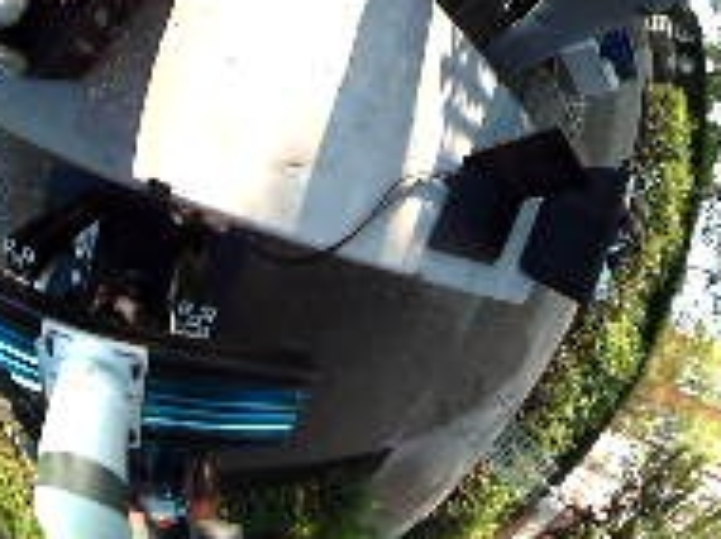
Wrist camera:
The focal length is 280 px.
estimated depth of point (597, 241) = 0.7m.
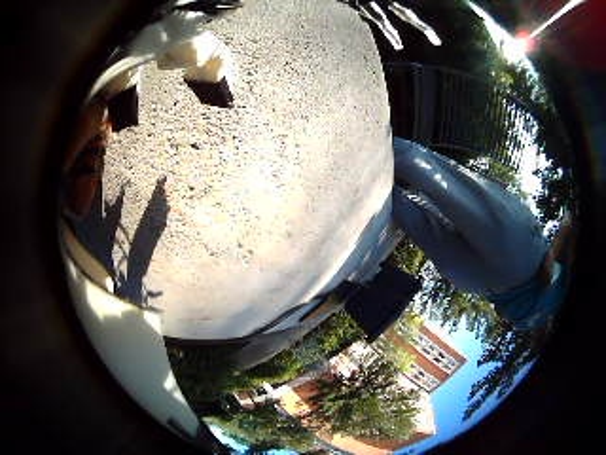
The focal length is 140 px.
estimated depth of point (262, 279) = 0.2m.
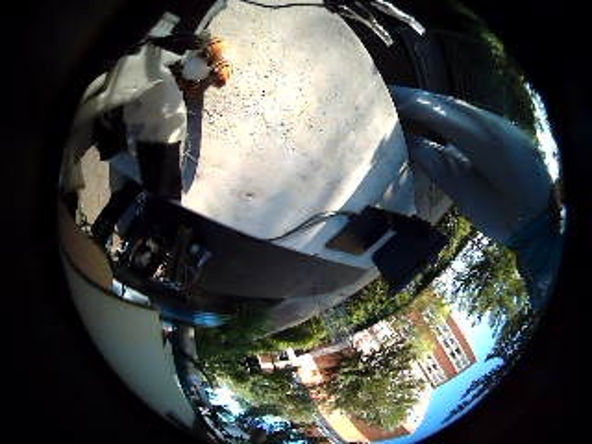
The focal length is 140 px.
estimated depth of point (252, 224) = 0.4m.
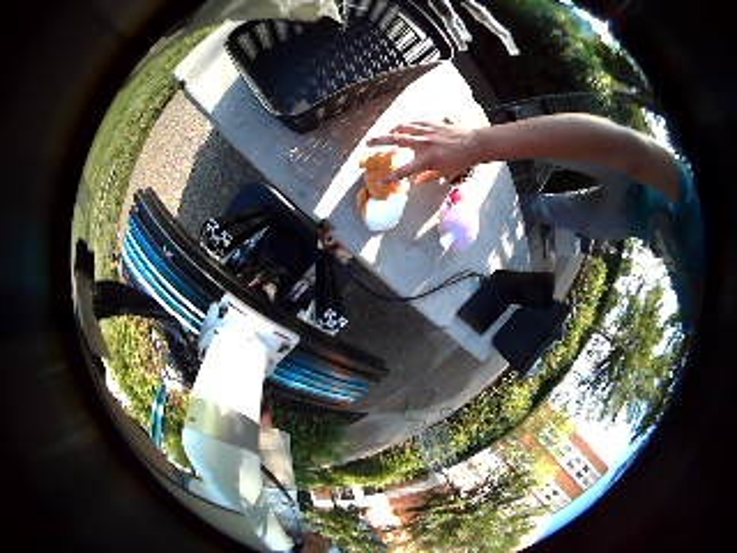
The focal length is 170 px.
estimated depth of point (408, 107) = 0.3m.
